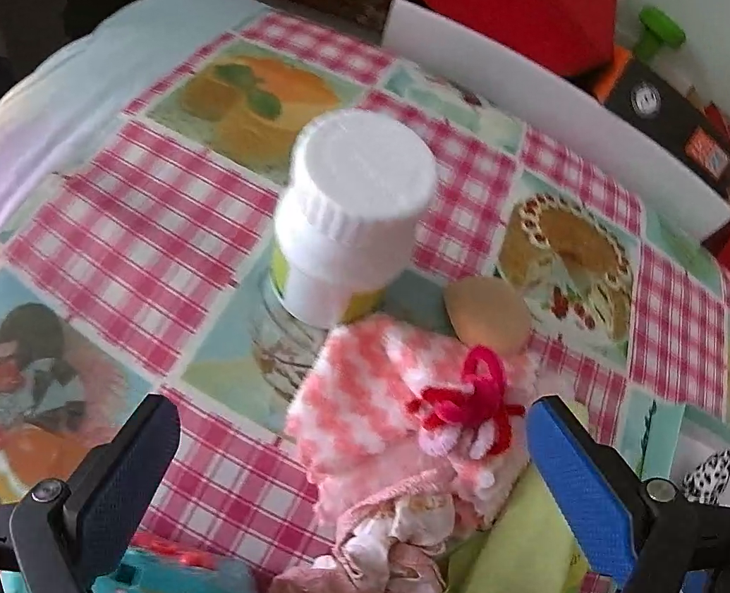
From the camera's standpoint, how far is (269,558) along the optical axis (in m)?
0.166

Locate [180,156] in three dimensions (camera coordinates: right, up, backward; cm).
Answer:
(-11.3, 8.5, -23.9)

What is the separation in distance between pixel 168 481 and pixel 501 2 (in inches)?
16.58

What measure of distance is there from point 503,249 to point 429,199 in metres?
0.142

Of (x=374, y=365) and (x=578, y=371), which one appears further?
(x=578, y=371)

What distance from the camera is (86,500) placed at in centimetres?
6.1

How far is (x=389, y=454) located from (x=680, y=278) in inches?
11.61

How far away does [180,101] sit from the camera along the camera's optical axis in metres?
0.257

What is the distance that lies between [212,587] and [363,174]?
0.446 feet

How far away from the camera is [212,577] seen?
11.0 cm

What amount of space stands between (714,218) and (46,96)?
620 mm

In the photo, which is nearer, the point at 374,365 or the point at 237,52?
the point at 374,365

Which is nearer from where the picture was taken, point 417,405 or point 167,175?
point 417,405

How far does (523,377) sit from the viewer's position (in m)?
0.208

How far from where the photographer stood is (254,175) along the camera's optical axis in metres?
0.247

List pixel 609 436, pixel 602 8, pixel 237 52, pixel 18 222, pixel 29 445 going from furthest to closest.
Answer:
1. pixel 602 8
2. pixel 237 52
3. pixel 609 436
4. pixel 18 222
5. pixel 29 445

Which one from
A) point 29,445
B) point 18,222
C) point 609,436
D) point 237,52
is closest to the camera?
point 29,445

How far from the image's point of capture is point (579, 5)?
0.299 metres

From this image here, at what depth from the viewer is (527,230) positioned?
10.92 inches

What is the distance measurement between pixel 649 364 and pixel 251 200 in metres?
0.285

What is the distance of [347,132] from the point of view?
144 millimetres

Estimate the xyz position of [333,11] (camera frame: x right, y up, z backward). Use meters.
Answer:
(-0.039, 0.370, -0.476)

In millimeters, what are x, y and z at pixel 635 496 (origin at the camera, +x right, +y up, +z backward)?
(53, -40, -66)
